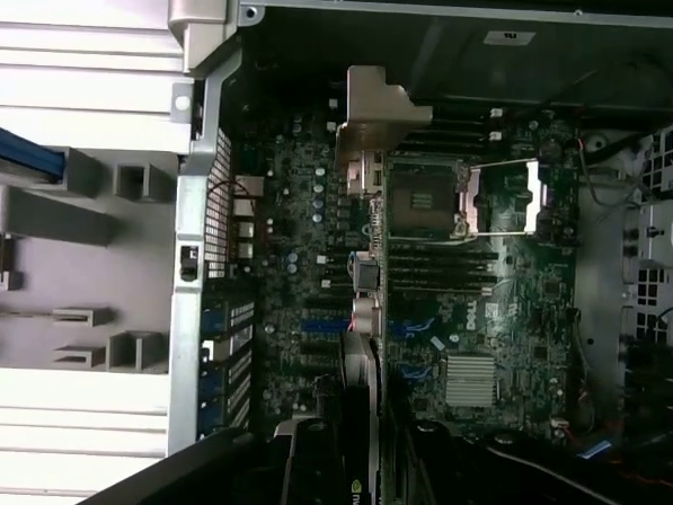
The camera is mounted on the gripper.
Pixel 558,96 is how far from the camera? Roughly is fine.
I'd say 379 millimeters.
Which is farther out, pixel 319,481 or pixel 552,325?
Pixel 552,325 is further.
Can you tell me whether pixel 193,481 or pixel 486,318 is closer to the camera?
I'd say pixel 193,481.
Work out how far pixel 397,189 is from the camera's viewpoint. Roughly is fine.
It's roughly 397 millimeters from the lens.
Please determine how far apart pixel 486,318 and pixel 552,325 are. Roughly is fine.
Looks like 61 millimeters.
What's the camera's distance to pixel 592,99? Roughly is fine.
384 millimeters from the camera.
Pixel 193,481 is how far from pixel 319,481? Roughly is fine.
About 24 millimeters.
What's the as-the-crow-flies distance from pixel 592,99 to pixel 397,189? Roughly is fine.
Somewhere around 185 millimeters.
